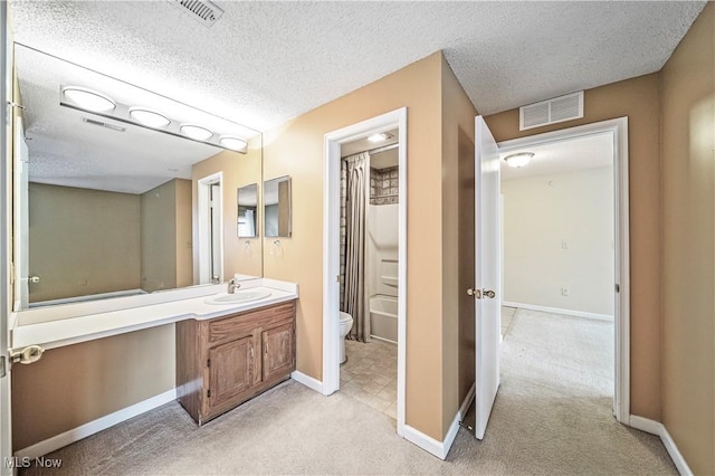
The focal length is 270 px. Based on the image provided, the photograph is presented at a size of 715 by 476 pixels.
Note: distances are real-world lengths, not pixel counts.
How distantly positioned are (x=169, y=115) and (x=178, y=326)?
171cm

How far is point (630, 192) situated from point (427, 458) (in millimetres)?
2199

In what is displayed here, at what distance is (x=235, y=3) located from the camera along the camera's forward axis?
1.25m

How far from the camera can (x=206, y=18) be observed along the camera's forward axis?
4.34 feet

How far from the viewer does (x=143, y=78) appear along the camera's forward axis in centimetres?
182

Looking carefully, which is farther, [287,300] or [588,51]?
[287,300]

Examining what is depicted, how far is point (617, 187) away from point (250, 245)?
309 cm

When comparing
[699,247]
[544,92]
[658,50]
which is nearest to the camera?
[699,247]

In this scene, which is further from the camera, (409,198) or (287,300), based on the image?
(287,300)

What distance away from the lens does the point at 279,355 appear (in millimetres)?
2252

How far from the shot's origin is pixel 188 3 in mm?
1241

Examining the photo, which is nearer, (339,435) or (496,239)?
(339,435)

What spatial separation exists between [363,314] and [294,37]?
2829 millimetres

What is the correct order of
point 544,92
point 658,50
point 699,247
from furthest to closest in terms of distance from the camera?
point 544,92 > point 658,50 > point 699,247

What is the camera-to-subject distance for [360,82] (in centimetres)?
188

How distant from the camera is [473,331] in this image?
89.1 inches

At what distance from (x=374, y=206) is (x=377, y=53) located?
2645mm

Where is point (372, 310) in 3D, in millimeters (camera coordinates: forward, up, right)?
(3584, -969, 203)

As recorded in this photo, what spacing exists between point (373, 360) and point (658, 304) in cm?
226

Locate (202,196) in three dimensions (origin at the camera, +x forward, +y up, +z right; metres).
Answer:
(2.43, 0.38, -1.41)

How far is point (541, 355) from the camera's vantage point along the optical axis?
293 cm

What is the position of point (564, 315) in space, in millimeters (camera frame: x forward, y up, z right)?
(4484, -1307, 3488)

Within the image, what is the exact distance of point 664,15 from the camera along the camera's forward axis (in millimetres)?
1318
